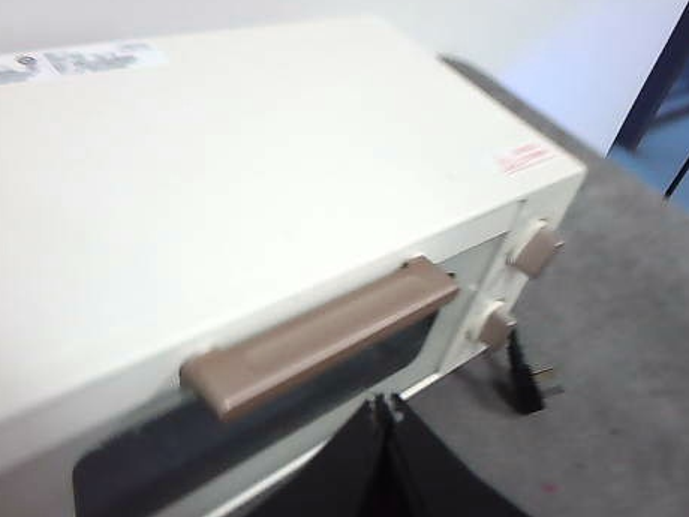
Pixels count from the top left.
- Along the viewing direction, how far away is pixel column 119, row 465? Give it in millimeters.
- 293 millimeters.
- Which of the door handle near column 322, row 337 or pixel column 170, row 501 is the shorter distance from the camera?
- The door handle near column 322, row 337.
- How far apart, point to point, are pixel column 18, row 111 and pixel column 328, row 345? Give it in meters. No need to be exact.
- 0.19 meters.
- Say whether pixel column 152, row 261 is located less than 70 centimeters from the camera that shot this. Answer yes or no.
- Yes.
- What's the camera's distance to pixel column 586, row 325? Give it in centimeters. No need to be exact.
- 65 centimeters.
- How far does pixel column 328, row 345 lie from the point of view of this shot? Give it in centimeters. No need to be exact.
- 29 centimeters.
